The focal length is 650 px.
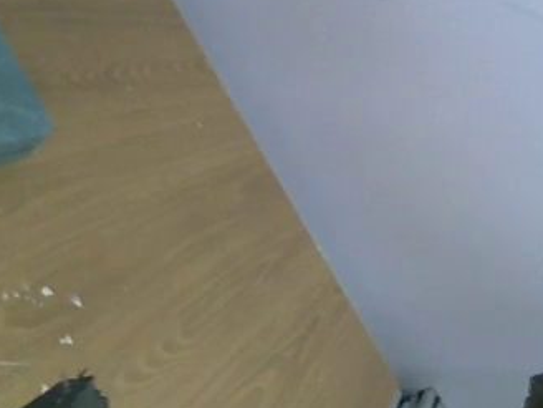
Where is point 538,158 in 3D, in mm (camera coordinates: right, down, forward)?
(277, -47, 654)

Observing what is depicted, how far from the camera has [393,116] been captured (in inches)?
27.73

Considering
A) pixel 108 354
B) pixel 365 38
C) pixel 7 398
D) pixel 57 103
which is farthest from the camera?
pixel 365 38

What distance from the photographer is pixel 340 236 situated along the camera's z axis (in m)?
0.761

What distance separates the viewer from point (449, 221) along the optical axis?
707 millimetres

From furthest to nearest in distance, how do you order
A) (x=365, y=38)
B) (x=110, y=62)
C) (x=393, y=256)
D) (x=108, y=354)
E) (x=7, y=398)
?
1. (x=393, y=256)
2. (x=365, y=38)
3. (x=110, y=62)
4. (x=108, y=354)
5. (x=7, y=398)

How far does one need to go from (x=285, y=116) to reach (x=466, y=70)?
211mm

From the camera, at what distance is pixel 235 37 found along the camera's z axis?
2.484 feet

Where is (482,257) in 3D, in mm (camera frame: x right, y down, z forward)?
(232, 59, 702)

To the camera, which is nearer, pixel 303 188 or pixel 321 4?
pixel 321 4

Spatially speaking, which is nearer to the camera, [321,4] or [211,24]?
[321,4]

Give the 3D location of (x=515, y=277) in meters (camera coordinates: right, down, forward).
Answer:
(0.266, 0.080, 0.693)

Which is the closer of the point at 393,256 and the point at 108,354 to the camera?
the point at 108,354

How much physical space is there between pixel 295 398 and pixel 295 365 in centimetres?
3.1

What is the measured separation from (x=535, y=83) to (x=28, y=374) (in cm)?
53.0

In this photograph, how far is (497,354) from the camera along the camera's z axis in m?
0.723

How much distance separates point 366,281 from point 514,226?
0.181m

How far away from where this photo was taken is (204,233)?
55.1 centimetres

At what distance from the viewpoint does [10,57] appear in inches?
16.09

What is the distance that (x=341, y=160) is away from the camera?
0.739 metres

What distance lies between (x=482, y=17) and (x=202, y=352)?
16.95 inches

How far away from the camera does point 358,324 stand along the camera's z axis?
70.1 cm

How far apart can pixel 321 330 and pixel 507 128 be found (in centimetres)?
28.1
